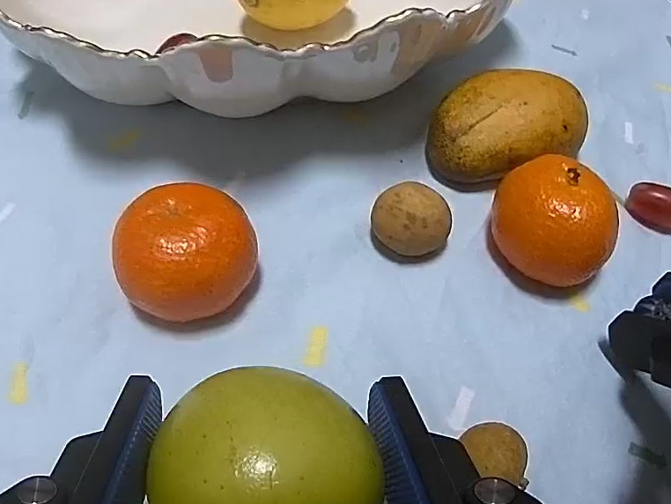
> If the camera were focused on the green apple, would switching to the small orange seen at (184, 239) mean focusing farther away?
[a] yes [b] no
[a] yes
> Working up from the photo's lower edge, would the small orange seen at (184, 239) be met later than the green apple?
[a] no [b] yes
[b] yes
